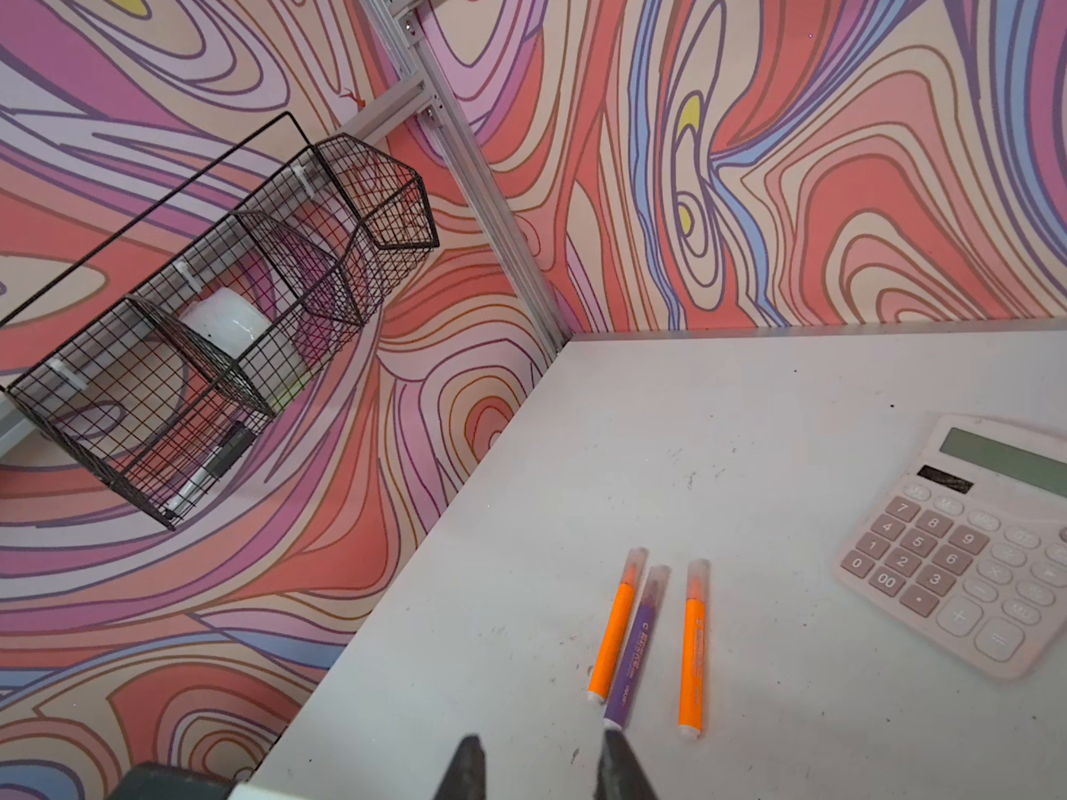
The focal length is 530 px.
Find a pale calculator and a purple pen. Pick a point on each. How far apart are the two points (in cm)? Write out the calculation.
Pale calculator: at (984, 546), depth ~ 34.7 cm
Purple pen: at (623, 688), depth ~ 41.5 cm
Gap across the image ~ 25.1 cm
Depth gap = 41.5 - 34.7 = 6.8 cm
Total distance = sqrt(gap across the image**2 + depth gap**2) = sqrt(25.1**2 + 6.8**2) = 26.0 cm
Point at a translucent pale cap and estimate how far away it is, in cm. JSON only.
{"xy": [698, 579], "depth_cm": 45.0}
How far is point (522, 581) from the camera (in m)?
0.556
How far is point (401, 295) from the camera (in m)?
0.695
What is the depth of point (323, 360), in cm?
49.8
